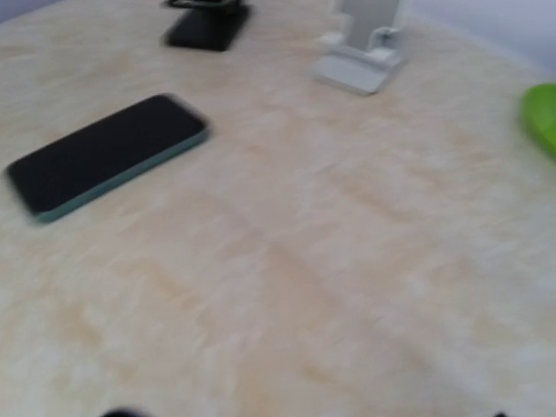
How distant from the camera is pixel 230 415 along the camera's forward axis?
0.21 meters

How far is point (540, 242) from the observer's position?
29.8 cm

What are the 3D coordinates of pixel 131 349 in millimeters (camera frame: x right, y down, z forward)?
(-75, 73, 228)

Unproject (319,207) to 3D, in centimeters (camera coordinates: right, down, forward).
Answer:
(2.8, -0.1, 30.8)

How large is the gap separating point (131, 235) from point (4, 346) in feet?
0.33

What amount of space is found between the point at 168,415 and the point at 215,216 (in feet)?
0.43

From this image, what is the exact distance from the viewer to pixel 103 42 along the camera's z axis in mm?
465

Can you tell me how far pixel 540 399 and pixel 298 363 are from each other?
13.2 centimetres

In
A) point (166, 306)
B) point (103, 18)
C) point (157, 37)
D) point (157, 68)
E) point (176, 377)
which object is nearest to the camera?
point (176, 377)

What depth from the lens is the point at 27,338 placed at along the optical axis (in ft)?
0.74

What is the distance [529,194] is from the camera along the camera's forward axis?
331 millimetres

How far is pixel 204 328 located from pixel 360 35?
300 millimetres

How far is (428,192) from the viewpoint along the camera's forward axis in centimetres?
32.5

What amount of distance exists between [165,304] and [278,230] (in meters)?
0.09

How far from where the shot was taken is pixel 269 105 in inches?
15.34

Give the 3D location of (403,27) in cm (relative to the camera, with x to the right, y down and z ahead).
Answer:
(15.1, -21.8, 53.0)

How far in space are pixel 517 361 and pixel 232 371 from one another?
6.13 inches

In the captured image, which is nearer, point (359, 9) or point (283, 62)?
point (359, 9)

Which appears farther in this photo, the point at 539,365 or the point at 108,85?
the point at 108,85

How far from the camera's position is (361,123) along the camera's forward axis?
14.93 inches

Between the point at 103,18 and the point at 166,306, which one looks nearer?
the point at 166,306

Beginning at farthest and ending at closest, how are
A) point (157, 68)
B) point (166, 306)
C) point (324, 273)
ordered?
point (157, 68)
point (324, 273)
point (166, 306)

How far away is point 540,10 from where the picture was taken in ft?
1.54
